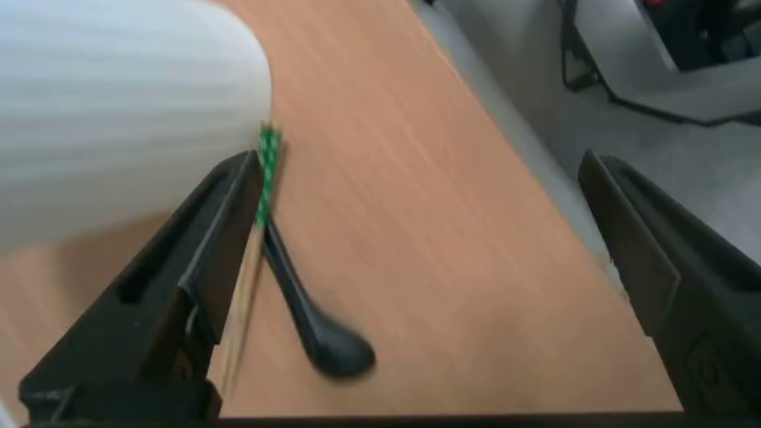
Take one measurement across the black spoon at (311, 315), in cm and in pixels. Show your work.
Real span ~ 9.4 cm
Edge pixels: (263, 253), (358, 376)
Span in the image = sqrt((358 - 263)**2 + (376 - 253)**2) = 155 px
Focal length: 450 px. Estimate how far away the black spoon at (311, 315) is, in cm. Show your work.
Depth = focal length * real span / span in the image = 450 * 9.4 / 155 = 27.3 cm
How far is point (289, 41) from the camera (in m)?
0.246
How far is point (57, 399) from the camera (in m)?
0.062
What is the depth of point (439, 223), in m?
0.230
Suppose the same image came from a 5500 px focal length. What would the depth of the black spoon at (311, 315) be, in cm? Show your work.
Depth = focal length * real span / span in the image = 5500 * 9.4 / 155 = 333.5 cm
